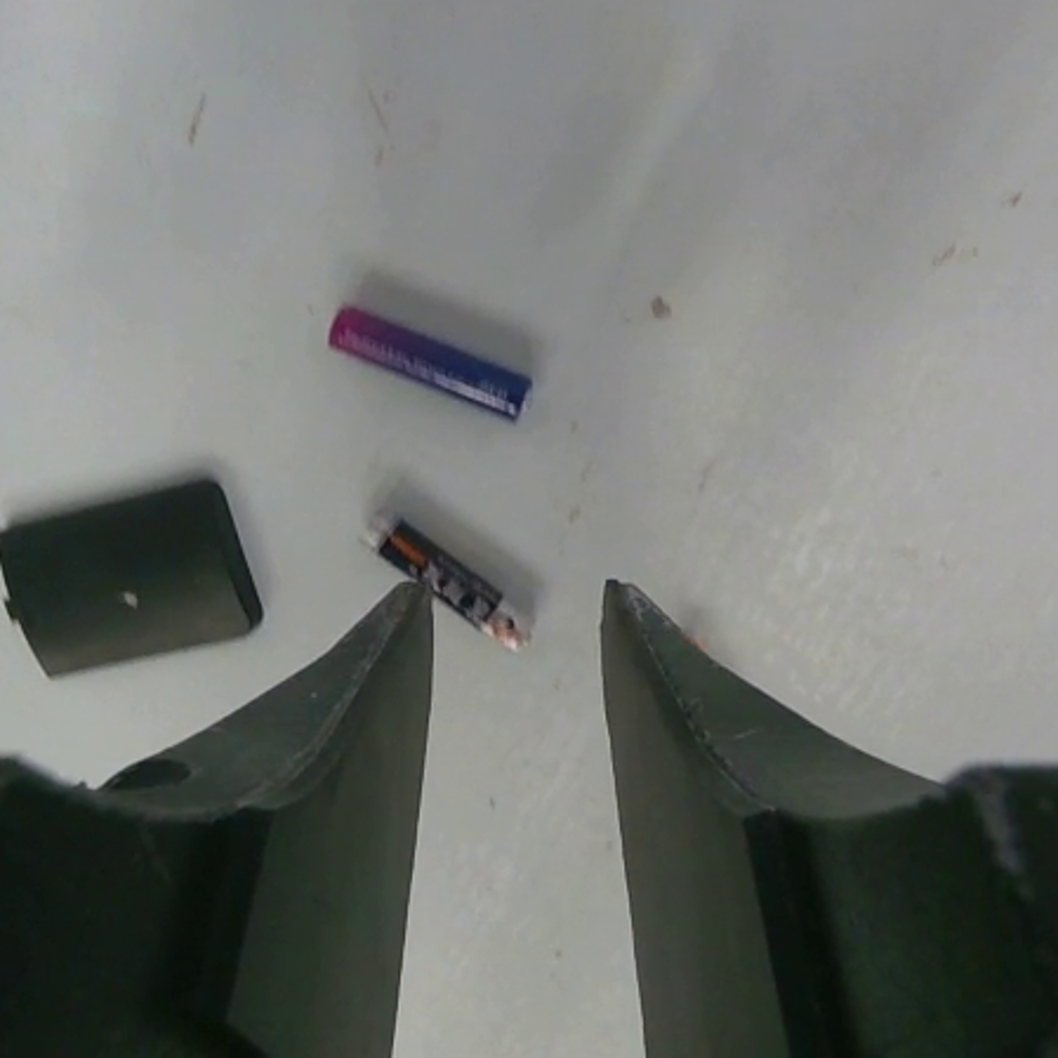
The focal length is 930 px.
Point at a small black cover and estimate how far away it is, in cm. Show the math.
Location: (137, 576)
Edges: (110, 503), (146, 654)
Apparent span = sqrt((146 - 110)^2 + (654 - 503)^2) = 155 px
Real span ≈ 3.6 cm
Distance from the camera = focal length * real span / apparent span = 930 * 3.6 / 155 = 21.6 cm
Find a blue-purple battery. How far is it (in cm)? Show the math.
Location: (366, 338)
Edges: (332, 322), (524, 401)
Apparent span = sqrt((524 - 332)^2 + (401 - 322)^2) = 208 px
Real span ≈ 4.3 cm
Distance from the camera = focal length * real span / apparent span = 930 * 4.3 / 208 = 19.2 cm
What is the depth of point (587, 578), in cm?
20.4
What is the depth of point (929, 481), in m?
0.190
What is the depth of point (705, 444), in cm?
19.4
